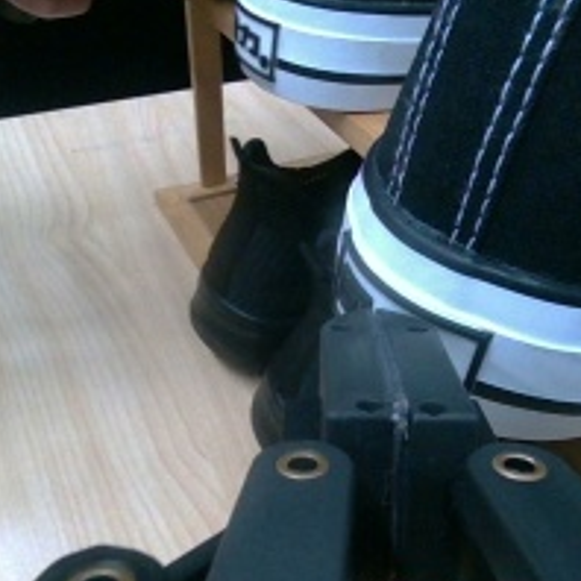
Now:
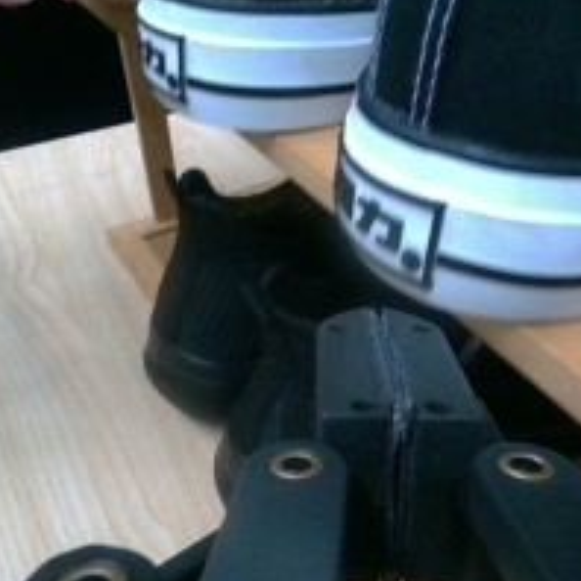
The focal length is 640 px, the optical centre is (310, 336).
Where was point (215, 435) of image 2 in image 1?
[253, 385]
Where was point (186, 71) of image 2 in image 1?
[277, 54]
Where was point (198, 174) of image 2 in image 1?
[258, 143]
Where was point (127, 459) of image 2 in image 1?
[174, 399]
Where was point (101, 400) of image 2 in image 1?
[150, 346]
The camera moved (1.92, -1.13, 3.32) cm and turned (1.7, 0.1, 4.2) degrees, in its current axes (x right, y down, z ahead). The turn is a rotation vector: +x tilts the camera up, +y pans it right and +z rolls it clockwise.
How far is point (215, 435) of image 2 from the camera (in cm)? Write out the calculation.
Same point in image 1: (253, 385)
Lens distortion: small
With the camera's turn undone = (253, 385) rotated by (-1.7, -0.1, -4.2) degrees = (256, 408)
Disparity in x = 256 - 215 = 41 px
Pixels from centre = 256 - 310 = -54 px
Depth = (focal length * move right - pixels from centre * move ahead) / disparity = (640 * 1.92 - (-54) * 3.32) / 41 = (1228.8 - (-179.28)) / 41 = 1408.08 / 41 = 34.3 cm
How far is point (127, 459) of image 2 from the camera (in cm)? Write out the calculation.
Same point in image 1: (174, 399)
Lens distortion: small
With the camera's turn undone = (174, 399) rotated by (-1.7, -0.1, -4.2) degrees = (178, 428)
Disparity in x = 178 - 127 = 51 px
Pixels from centre = 178 - 310 = -132 px
Depth = (focal length * move right - pixels from centre * move ahead) / disparity = (640 * 1.92 - (-132) * 3.32) / 51 = (1228.8 - (-438.24)) / 51 = 1667.04 / 51 = 32.7 cm
